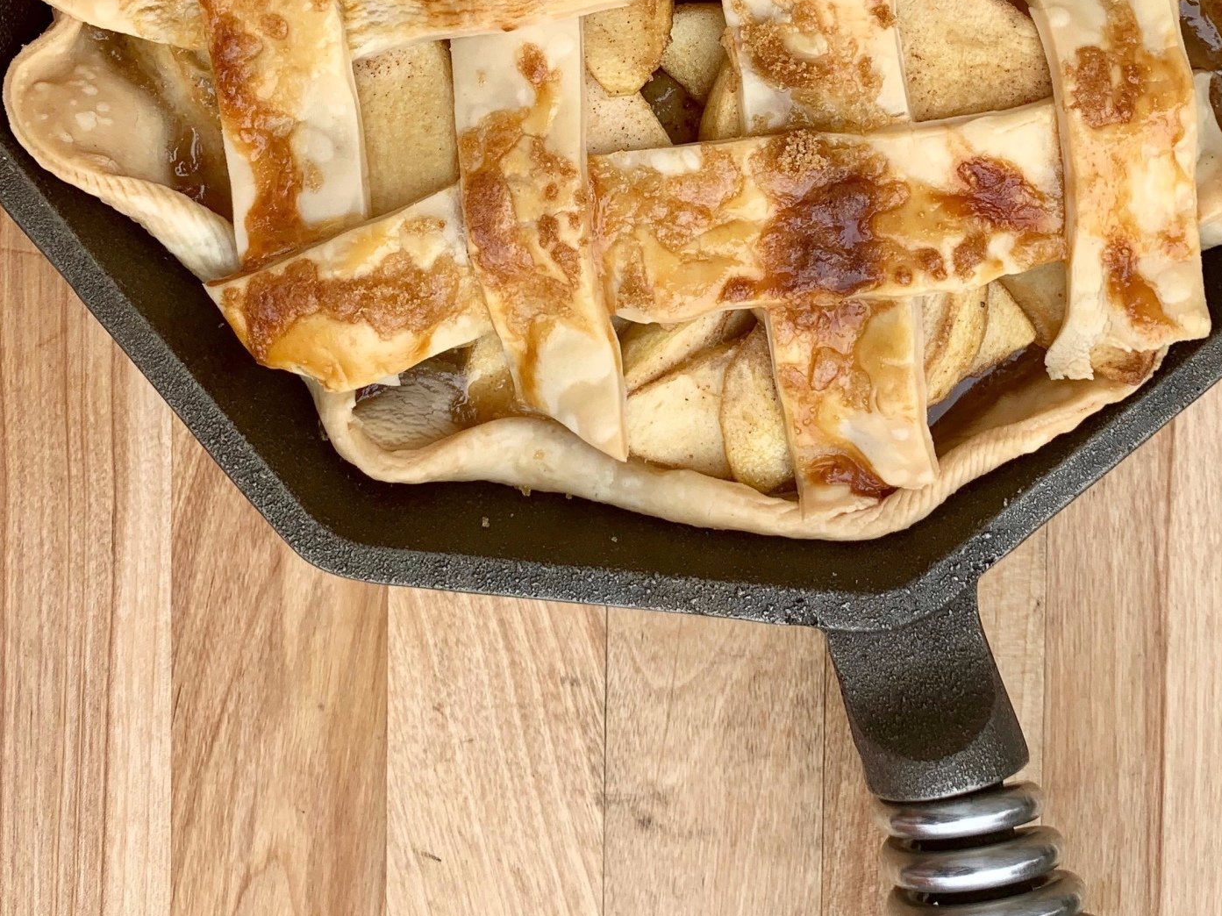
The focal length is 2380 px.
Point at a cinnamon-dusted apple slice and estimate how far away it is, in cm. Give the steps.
Location: (406, 124)
Opposite edges: (406, 204), (409, 43)
Size in pixels = √((409 − 406)² + (204 − 43)²) = 161 px
True size ≈ 3.0 cm
Distance from the camera = focal length × true size ÷ size in pixels = 2380 × 3.0 ÷ 161 = 44.3 cm
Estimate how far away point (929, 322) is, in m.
0.444
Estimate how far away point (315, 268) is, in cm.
42.7
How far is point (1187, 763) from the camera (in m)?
0.513
